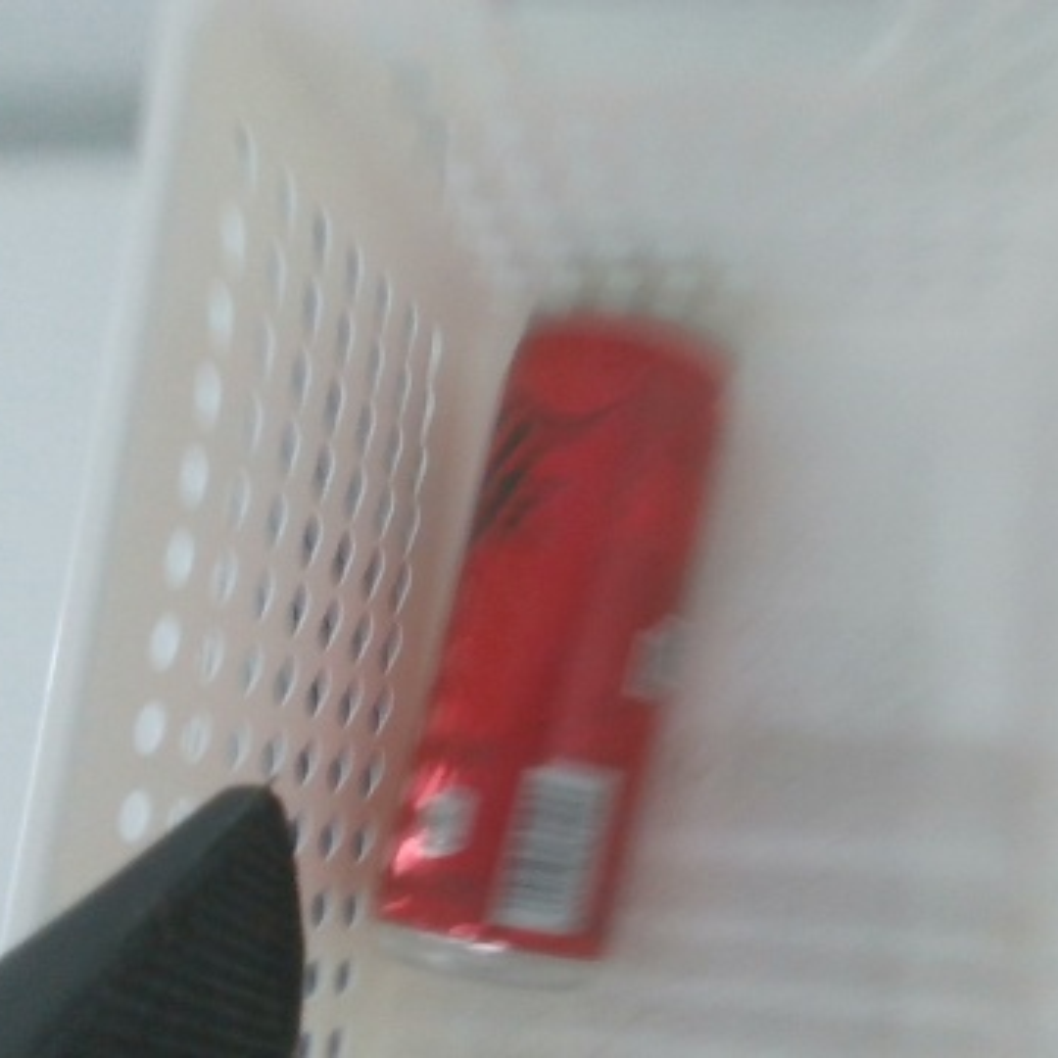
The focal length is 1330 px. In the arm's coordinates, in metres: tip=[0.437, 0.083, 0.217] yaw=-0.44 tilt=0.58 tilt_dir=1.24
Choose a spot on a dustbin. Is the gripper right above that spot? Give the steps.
Dustbin: at (265, 530)
Spot straight below the gripper: (754, 834)
Error right in the picture ≈ -0.090 m
Error up in the picture ≈ 0.062 m
Picture right, in the arm's axes = (cos(yaw), sin(yaw)) = (cos(-0.44), sin(-0.44)) = (0.905, -0.426)
Picture up, in the arm's axes = (-sin(yaw), cos(yaw)) = (0.426, 0.905)
Move = error right * picture right + error up * picture up = -0.090 * (0.905, -0.426) + 0.062 * (0.426, 0.905) = (-0.055, 0.094) m
Goal = tip + move = (0.437, 0.083) + (-0.055, 0.094) = (0.382, 0.177) m
Length of the move = sqrt((-0.055)^2 + 0.094^2) = 0.109 m
Lined up (within 0.02 m)? 0.109 >= 0.02, so no
